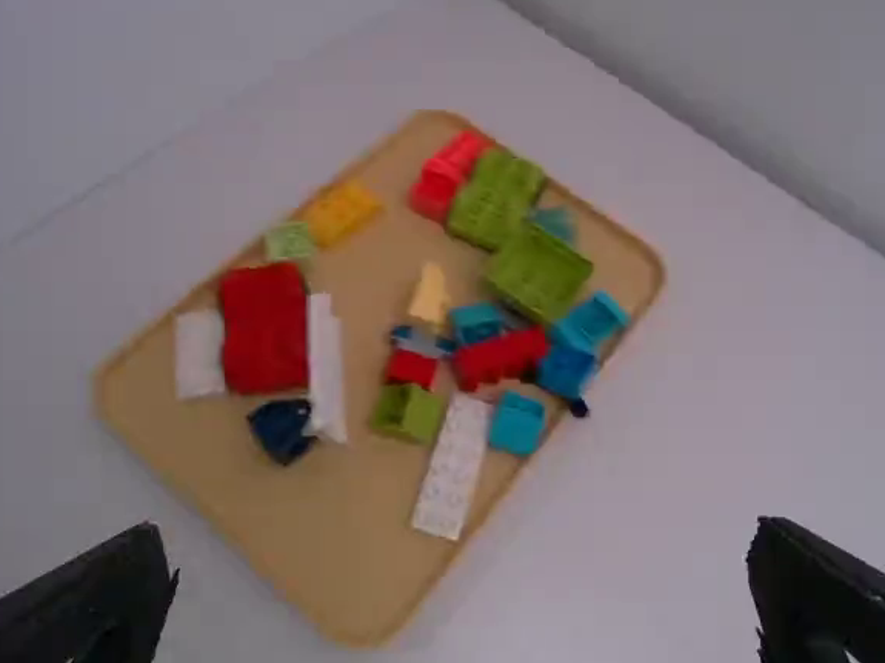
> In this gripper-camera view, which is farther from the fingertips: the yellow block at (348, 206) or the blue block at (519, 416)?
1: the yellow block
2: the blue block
1
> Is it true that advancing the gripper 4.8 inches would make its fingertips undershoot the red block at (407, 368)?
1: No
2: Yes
2
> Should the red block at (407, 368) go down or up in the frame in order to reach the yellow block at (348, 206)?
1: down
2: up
2
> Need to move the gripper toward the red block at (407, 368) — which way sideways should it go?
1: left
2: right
1
